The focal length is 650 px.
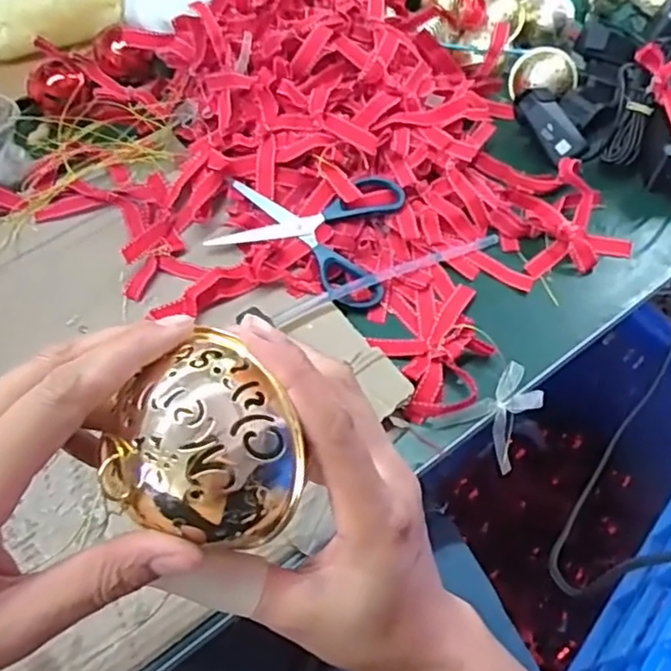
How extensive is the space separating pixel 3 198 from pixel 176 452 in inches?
16.68

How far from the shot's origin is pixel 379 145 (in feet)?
1.786

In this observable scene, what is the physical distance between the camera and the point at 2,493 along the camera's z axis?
196 mm

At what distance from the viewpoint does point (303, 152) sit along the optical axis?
21.41 inches

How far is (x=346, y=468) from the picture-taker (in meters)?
0.232

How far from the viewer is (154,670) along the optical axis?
39.3 cm

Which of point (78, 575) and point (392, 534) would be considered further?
point (392, 534)

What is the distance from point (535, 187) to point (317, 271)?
0.702ft

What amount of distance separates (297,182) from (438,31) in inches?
9.13

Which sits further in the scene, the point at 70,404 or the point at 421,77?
the point at 421,77

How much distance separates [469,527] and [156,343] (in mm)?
953

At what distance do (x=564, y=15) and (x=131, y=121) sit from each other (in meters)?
0.440

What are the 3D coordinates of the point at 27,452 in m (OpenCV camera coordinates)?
(-0.093, 0.035, 0.198)

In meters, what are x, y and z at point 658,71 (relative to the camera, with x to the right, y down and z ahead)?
(0.272, -0.222, 0.550)

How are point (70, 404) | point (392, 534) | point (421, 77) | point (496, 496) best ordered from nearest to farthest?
point (70, 404)
point (392, 534)
point (421, 77)
point (496, 496)

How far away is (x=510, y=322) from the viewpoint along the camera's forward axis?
541mm

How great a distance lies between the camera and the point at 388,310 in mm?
525

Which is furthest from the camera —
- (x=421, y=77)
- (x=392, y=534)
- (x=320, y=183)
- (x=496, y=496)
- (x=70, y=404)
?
(x=496, y=496)

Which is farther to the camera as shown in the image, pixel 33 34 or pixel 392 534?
pixel 33 34

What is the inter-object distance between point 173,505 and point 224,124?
0.416 meters

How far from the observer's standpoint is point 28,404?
0.670 feet

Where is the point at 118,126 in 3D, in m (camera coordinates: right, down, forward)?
(-0.203, -0.196, 0.613)

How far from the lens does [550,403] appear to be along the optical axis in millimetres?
1175
